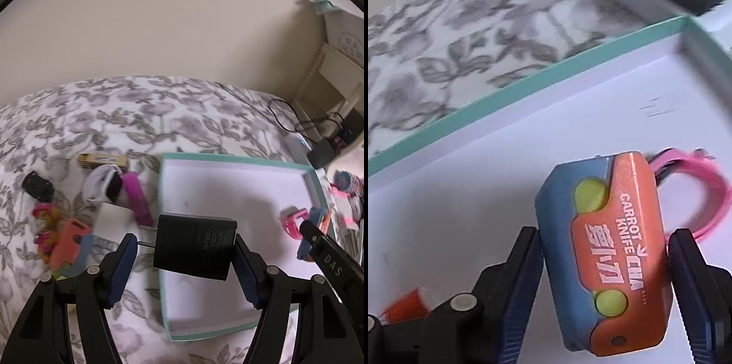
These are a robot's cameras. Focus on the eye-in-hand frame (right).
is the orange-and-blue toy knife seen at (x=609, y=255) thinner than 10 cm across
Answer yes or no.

yes

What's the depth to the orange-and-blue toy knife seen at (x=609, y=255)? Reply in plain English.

The range from the camera to the orange-and-blue toy knife seen at (x=609, y=255) is 10.9 cm.

